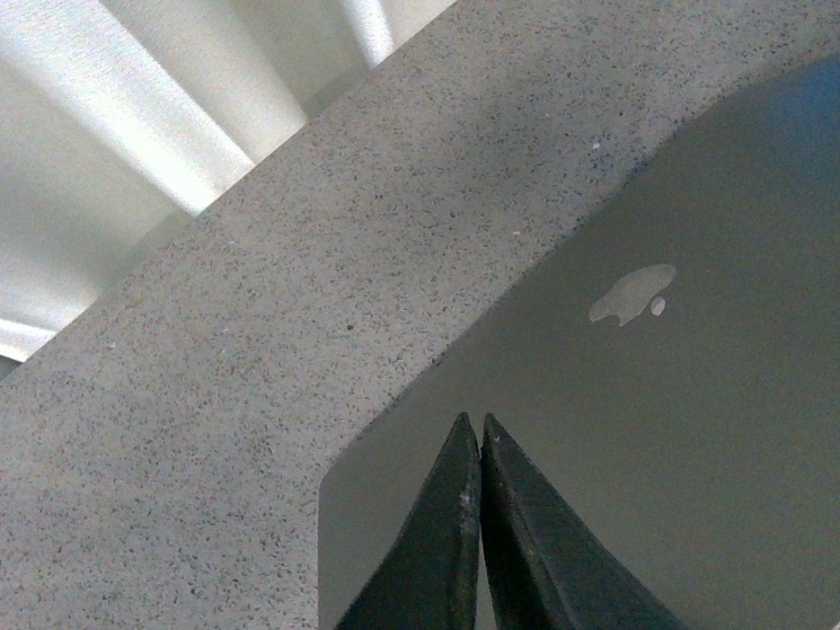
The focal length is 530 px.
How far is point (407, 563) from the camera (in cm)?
6.4
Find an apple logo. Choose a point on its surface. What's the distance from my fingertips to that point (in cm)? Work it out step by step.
Where the fingertips would meet: at (465, 434), depth: about 10.2 cm
Apple logo: at (625, 301), depth: about 26.6 cm
Ahead = object depth - fingertip depth = 26.6 - 10.2 = 16.4 cm
Right of the fingertips: about 9.6 cm
Down from the fingertips: about -3.3 cm
Distance = sqrt(ahead^2 + right^2 + down^2) = sqrt(16.4^2 + 9.6^2 + (-3.3)^2) = 19.3 cm
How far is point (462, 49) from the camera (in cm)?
37.8
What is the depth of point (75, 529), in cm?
30.9
